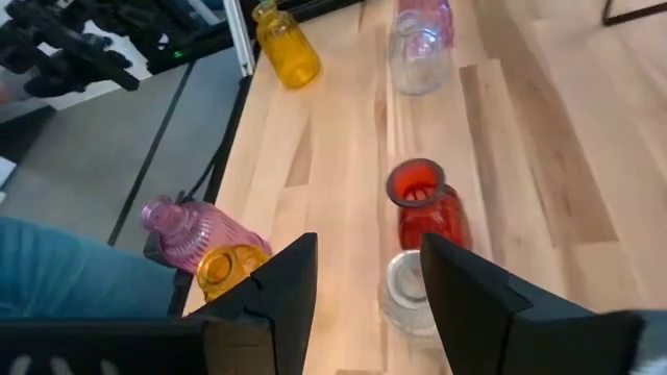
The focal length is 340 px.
direction to move the red vase seen at <431, 214> to reach the yellow vase seen at <283, 42>, left or right: left
The translation of the yellow vase seen at <283, 42> that puts it where the ribbed pink vase seen at <195, 228> is, in camera coordinates, is 4.7 cm left, 23.0 cm down and 16.4 cm back.
The yellow vase seen at <283, 42> is the target; the vertical direction the red vase seen at <431, 214> needs to travel in the image is up.
Camera depth of the yellow vase seen at <283, 42> relative to the red vase seen at <431, 214>: farther.
